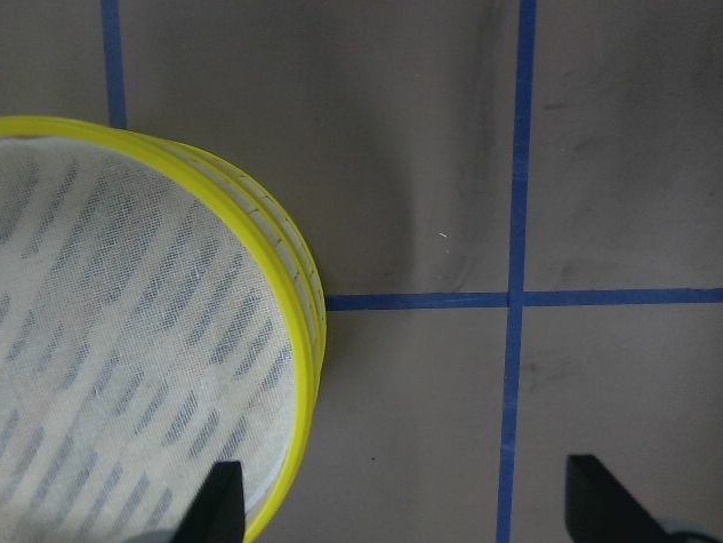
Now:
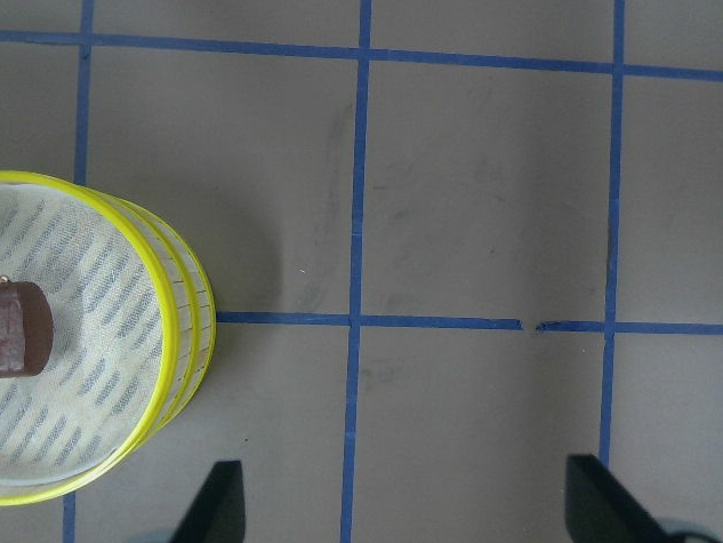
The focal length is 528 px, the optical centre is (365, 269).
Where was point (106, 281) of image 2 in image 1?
[188, 283]
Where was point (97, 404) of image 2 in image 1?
[192, 457]
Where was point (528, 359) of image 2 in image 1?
out of view
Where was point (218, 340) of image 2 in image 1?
[330, 335]
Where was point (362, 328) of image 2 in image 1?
[526, 310]
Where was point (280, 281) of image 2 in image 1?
[412, 251]
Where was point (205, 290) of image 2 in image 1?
[313, 271]
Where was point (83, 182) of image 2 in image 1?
[124, 123]
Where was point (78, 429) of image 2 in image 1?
[167, 491]
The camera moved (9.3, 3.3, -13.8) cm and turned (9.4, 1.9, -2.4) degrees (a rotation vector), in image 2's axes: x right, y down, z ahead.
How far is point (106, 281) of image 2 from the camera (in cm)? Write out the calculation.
Same point in image 1: (188, 283)
Lens distortion: small
With the camera's turn undone = (188, 283) rotated by (-9.4, -1.9, 2.4) degrees = (163, 363)
Disparity in y = 363 - 281 = 82 px
Pixels from centre = 363 - 269 = 94 px
Depth = (focal length × move down - pixels from centre × move ahead) / disparity = (528 × 3.3 - 94 × (-13.8)) / 82 = (1742.4 - (-1297.2)) / 82 = 3039.6 / 82 = 37.1 cm
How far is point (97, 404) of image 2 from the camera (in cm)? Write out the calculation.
Same point in image 1: (192, 457)
Lens distortion: small
With the camera's turn undone = (192, 457) rotated by (-9.4, -1.9, 2.4) degrees = (148, 556)
Disparity in y = 556 - 404 = 152 px
Pixels from centre = 556 - 269 = 287 px
Depth = (focal length × move down - pixels from centre × move ahead) / disparity = (528 × 3.3 - 287 × (-13.8)) / 152 = (1742.4 - (-3960.6)) / 152 = 5703 / 152 = 37.5 cm
